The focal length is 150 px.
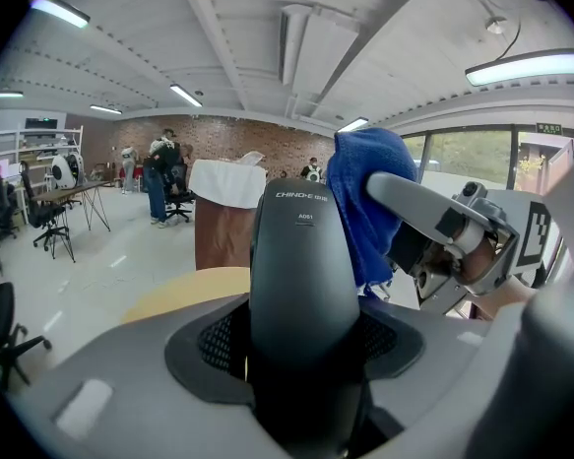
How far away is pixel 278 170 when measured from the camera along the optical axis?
152.88 inches

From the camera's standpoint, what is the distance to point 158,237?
169.5 cm

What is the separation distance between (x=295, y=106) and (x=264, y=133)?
1229 mm

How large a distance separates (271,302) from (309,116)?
4283 mm

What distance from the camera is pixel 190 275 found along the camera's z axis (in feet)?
1.46

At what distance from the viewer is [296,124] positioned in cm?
350.9

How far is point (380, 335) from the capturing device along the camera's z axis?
66mm

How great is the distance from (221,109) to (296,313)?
485.1 centimetres

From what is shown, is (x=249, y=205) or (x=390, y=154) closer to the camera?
(x=390, y=154)

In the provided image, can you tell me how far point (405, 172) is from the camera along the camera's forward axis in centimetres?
9.8

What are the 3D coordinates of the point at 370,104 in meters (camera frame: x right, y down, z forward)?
(1.604, -2.433, 2.098)

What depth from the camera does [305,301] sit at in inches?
3.38

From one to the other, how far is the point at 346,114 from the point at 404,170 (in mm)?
3949

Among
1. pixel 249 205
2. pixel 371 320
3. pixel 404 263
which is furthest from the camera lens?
pixel 249 205

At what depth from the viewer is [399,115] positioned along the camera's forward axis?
81.12 inches

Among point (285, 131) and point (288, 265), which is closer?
point (288, 265)

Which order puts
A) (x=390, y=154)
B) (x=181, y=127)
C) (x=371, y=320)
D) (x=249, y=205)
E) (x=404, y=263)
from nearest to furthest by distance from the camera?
(x=371, y=320) → (x=390, y=154) → (x=404, y=263) → (x=249, y=205) → (x=181, y=127)

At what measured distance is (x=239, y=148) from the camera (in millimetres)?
3590

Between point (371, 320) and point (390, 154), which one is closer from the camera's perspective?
point (371, 320)

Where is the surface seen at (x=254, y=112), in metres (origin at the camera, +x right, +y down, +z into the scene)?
(-0.907, -3.112, 3.310)

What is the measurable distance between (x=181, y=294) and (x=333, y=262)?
18.35 inches

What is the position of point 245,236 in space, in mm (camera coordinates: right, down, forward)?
(-273, 49, 963)

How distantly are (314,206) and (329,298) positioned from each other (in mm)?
66
